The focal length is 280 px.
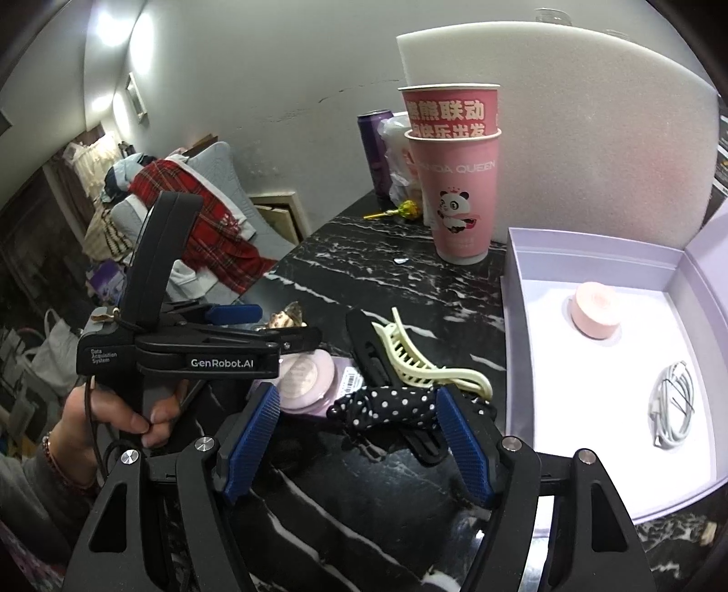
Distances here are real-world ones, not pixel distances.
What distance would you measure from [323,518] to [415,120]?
0.972 feet

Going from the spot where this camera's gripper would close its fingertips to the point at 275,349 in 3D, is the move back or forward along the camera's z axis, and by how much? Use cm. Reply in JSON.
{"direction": "forward", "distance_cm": 1.9}

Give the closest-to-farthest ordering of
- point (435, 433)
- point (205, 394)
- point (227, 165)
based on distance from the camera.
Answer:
point (435, 433) → point (205, 394) → point (227, 165)

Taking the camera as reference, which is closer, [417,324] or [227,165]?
[417,324]

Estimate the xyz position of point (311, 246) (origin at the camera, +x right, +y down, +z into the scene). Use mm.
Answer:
(-65, -89, 374)

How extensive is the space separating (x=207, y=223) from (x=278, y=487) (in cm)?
78.8

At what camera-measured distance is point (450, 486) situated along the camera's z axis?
0.138 metres

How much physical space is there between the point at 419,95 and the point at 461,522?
0.942 feet

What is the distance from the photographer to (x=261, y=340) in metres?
0.154

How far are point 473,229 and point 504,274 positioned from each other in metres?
0.050

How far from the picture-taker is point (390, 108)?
46.5 cm

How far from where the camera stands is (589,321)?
162 mm

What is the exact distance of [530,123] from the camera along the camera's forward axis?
17.6 centimetres

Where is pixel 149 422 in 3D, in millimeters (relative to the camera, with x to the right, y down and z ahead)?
(-142, 76, 140)

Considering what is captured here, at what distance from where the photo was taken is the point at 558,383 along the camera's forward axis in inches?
6.23

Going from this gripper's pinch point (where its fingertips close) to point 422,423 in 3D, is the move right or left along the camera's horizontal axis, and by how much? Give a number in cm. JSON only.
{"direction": "right", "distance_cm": 3.6}

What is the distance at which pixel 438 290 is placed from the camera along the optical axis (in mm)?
256

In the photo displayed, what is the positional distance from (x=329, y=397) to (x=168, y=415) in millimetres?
113

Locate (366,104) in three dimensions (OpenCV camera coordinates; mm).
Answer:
(16, -449, 489)

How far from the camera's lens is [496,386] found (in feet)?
0.577

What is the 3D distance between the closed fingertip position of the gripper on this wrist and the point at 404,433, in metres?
0.058

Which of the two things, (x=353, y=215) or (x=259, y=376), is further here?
(x=353, y=215)

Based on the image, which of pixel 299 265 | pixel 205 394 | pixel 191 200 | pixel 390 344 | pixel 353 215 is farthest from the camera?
pixel 353 215

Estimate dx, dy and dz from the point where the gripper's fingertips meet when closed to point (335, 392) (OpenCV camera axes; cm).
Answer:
(-1.7, 2.0, 5.9)

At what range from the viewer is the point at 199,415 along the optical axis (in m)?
0.217

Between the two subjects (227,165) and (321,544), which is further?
(227,165)

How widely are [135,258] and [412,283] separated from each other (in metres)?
0.233
